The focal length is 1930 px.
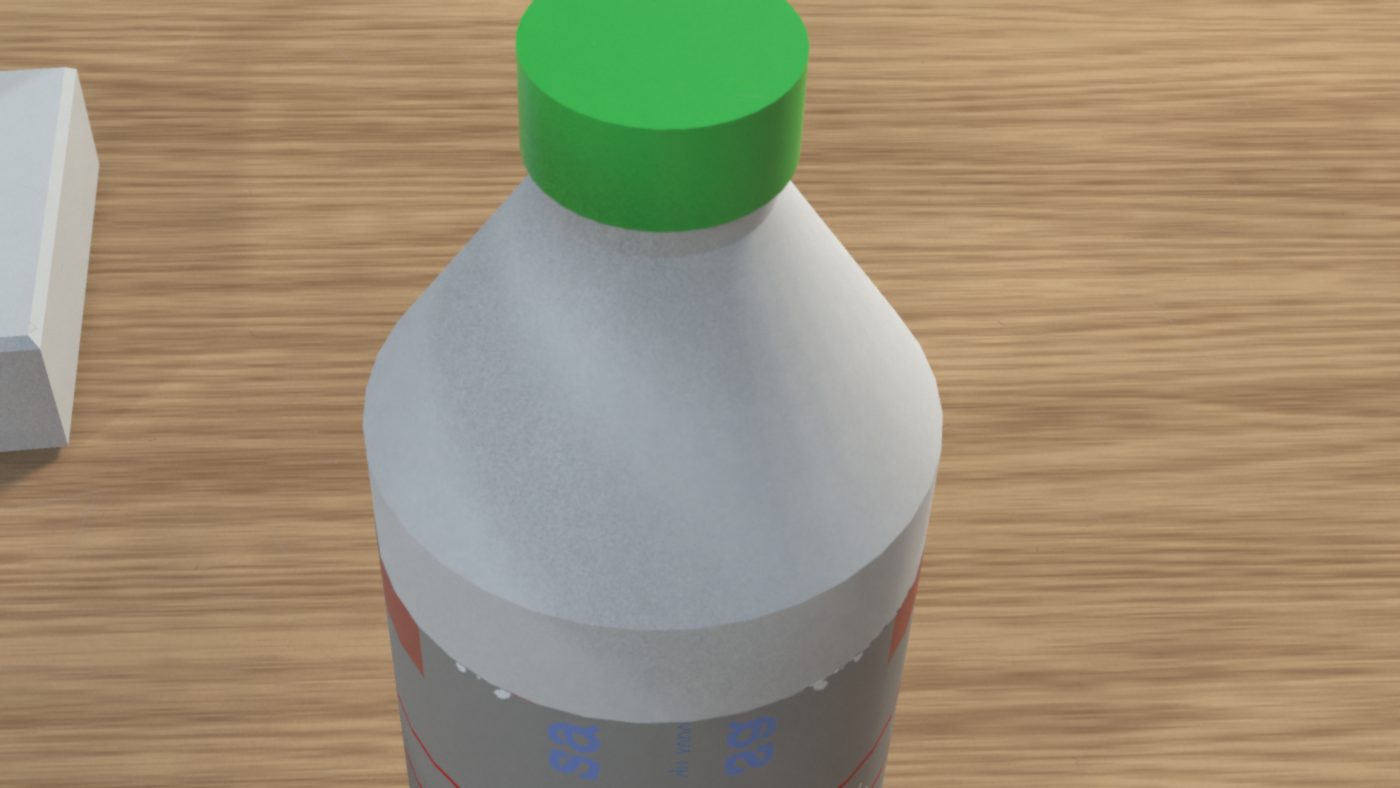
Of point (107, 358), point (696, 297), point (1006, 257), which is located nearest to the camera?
point (696, 297)

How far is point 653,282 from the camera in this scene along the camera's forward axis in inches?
7.91

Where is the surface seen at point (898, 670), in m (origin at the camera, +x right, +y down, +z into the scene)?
(0.026, 0.036, 0.250)

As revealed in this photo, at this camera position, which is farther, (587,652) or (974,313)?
(974,313)

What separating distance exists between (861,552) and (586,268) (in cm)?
4.5

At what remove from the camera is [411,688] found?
24.5 cm

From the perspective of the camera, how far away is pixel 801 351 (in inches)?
8.23

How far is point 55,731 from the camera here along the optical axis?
34.0cm

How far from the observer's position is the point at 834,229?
0.444 metres

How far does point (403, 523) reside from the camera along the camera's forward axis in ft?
0.717

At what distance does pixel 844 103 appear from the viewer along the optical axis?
478 millimetres

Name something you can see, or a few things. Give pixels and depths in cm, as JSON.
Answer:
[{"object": "bottle", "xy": [652, 437], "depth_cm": 20.4}]

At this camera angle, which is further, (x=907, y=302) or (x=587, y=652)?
(x=907, y=302)

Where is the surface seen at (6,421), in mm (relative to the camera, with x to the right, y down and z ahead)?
(-136, 5, 378)

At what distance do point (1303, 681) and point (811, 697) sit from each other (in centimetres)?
16.4

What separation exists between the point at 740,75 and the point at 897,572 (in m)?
0.065

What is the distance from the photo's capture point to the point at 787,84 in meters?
0.192
